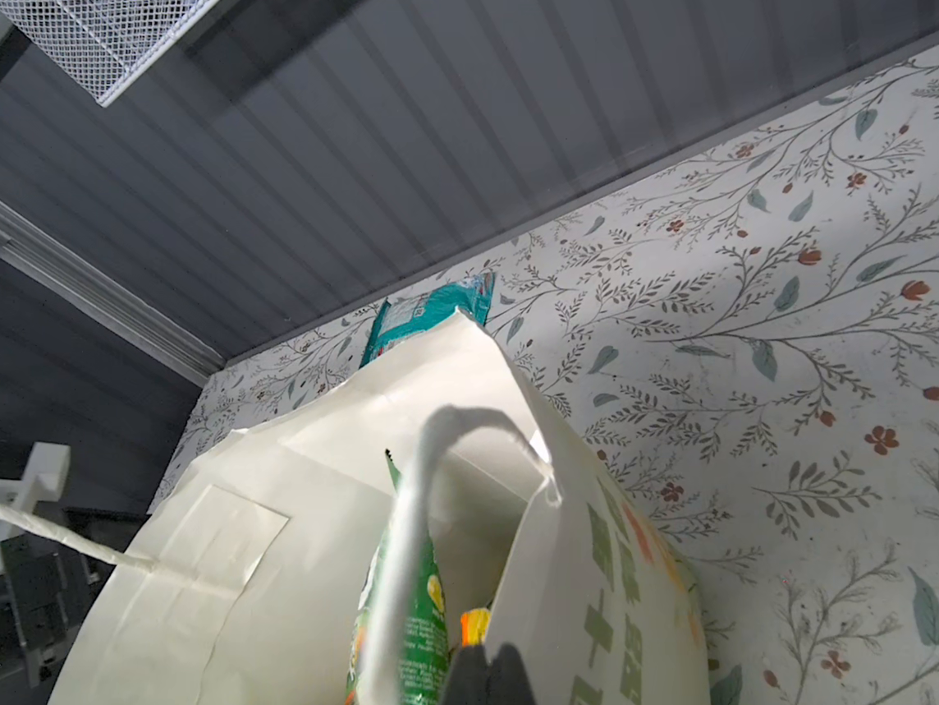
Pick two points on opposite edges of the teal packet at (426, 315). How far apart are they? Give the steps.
Actual size ≈ 15.7 cm
Endpoints: (370, 335), (492, 293)
Size in pixels = √((492 - 370)² + (335 - 293)²) = 129 px
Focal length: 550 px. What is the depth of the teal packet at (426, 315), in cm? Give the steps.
Distance = focal length · actual size / size in pixels = 550 · 15.7 / 129 = 66.9 cm
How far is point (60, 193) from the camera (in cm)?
73.8
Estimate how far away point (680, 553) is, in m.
0.361
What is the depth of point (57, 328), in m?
0.812
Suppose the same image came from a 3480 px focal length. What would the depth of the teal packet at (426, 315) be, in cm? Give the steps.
Distance = focal length · actual size / size in pixels = 3480 · 15.7 / 129 = 423.5 cm
